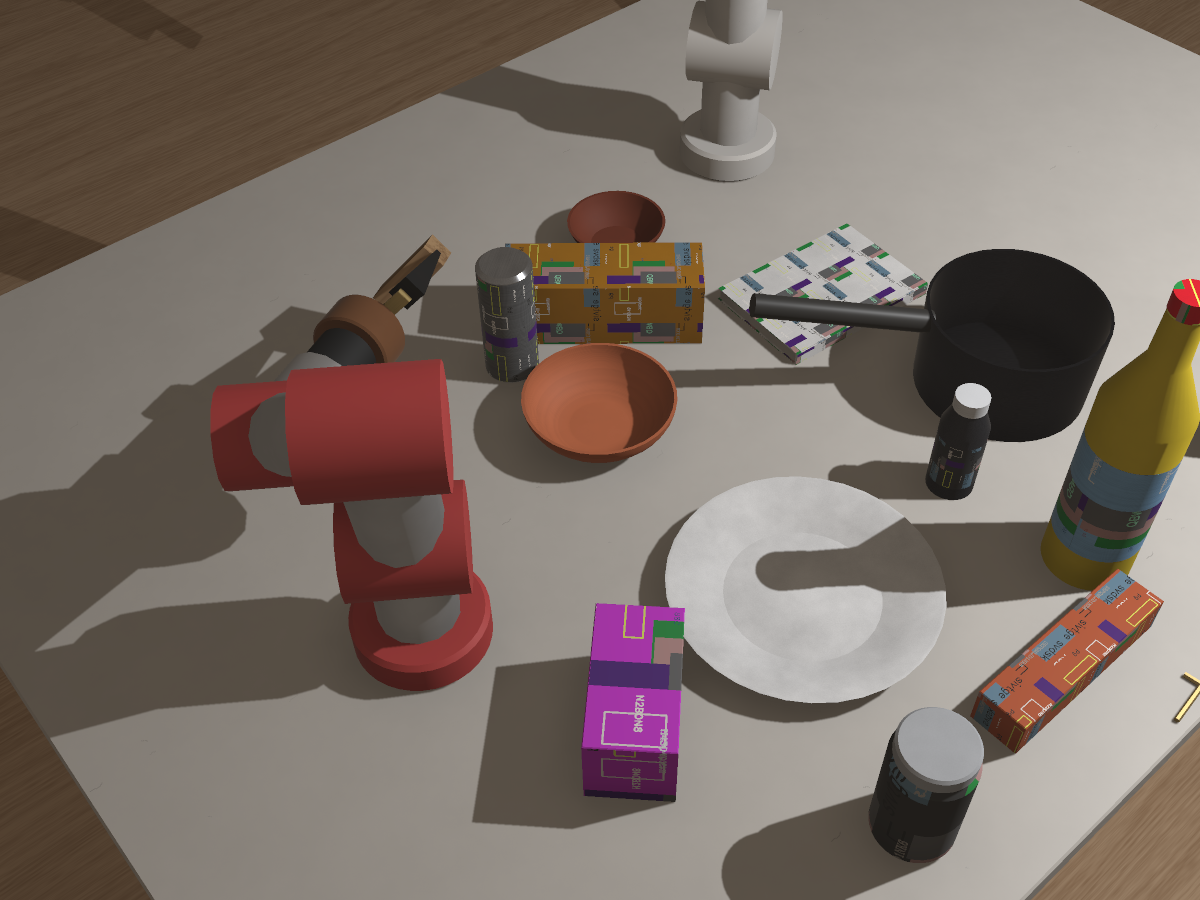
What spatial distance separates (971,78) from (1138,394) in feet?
2.607

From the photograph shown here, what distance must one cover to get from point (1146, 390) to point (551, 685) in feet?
1.671

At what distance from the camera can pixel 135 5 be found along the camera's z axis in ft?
10.439

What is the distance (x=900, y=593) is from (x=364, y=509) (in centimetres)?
47.7

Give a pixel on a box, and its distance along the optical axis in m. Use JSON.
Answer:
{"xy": [1065, 660], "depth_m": 1.037}

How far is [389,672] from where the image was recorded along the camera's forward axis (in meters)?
1.052

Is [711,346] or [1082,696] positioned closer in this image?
[1082,696]

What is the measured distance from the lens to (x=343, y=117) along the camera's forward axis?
9.364 feet

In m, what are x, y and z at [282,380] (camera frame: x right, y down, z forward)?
(-0.264, -0.058, 1.101)

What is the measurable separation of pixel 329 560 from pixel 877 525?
1.576 ft

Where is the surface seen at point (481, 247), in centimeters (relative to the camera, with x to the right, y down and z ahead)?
(-12.9, -22.1, 144.5)

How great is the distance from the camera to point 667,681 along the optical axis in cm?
98.7

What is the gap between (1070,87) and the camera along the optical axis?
5.367 feet

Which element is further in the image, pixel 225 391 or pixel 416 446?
pixel 225 391

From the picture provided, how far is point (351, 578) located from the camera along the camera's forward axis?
3.202 ft

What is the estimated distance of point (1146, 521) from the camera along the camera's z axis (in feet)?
3.493

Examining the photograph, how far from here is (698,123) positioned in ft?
5.037

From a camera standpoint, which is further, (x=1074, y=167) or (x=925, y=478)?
(x=1074, y=167)
